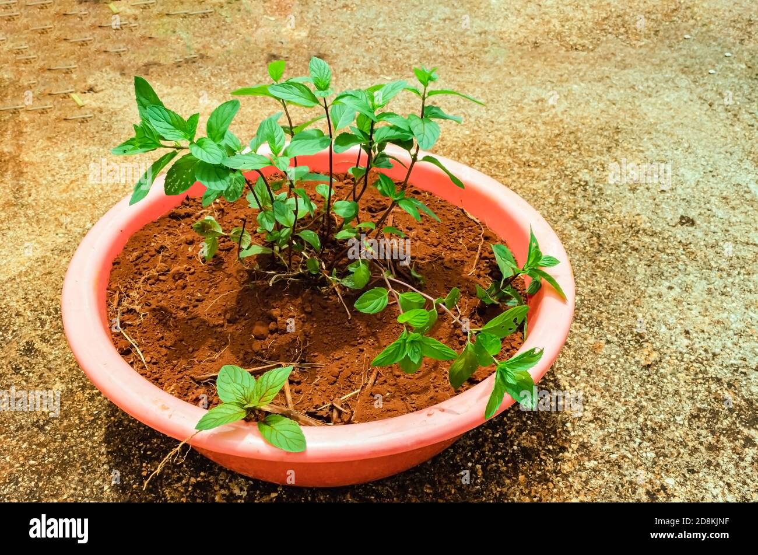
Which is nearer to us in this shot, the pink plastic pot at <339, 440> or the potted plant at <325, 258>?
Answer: the pink plastic pot
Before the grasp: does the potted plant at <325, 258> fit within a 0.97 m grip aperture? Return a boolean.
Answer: true
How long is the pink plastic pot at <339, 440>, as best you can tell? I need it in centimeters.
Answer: approximately 38.3 cm
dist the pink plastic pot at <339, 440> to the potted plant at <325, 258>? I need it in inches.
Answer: approximately 7.6 in
